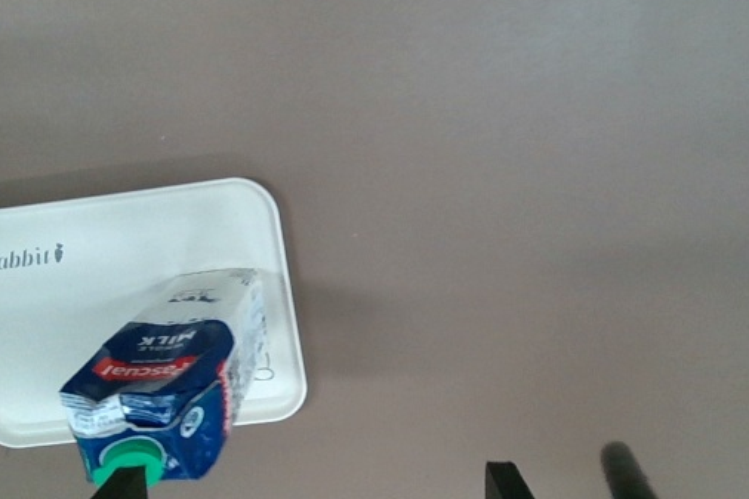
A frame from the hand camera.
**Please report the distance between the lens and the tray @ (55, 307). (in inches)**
about 19.3 in

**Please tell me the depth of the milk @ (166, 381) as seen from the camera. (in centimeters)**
about 31.5 cm

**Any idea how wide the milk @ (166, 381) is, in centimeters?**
about 9.6 cm

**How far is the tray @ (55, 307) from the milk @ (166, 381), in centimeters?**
about 23.5 cm

